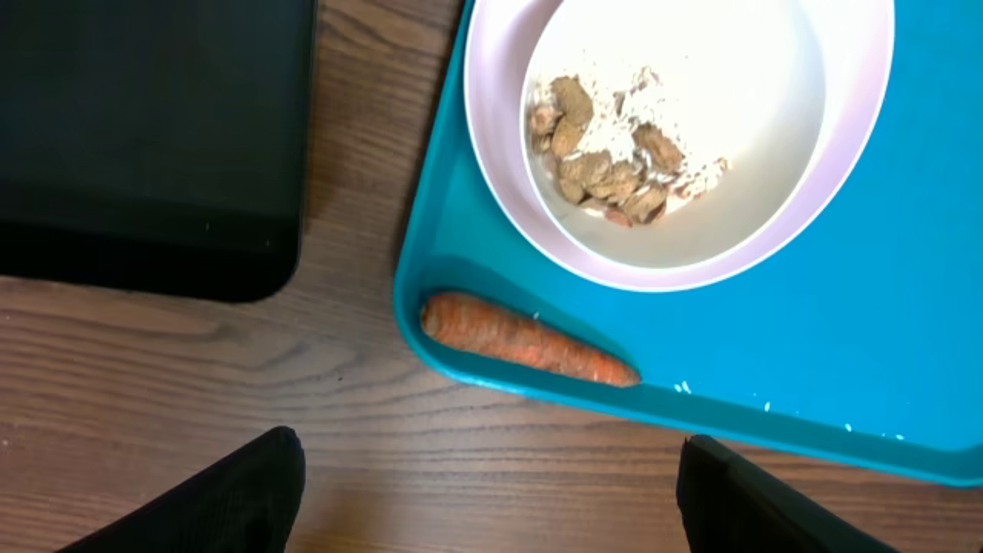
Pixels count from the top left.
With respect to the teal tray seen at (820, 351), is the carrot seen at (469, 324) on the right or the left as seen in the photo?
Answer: left
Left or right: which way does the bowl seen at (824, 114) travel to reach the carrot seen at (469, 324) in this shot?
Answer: left
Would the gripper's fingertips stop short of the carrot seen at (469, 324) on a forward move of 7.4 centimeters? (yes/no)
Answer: yes
